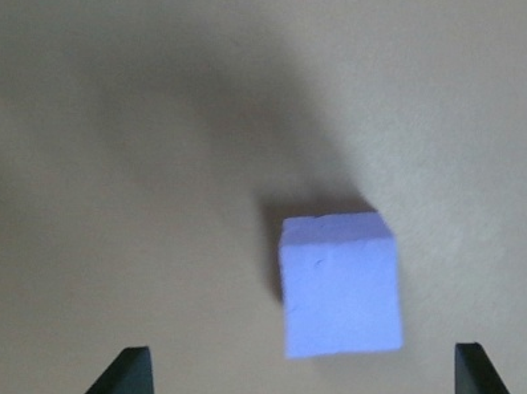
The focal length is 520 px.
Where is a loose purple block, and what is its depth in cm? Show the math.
Pixel: (339, 285)
Edge pixels: (282, 289), (397, 279)
Apparent size = √((397 - 282)² + (289 - 279)²) = 115 px
True size ≈ 5.8 cm
Distance from the camera = focal length · true size / apparent size = 520 · 5.8 / 115 = 26.2 cm
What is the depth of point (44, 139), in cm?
29.5
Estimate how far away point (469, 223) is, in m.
0.316
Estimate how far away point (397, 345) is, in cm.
26.3
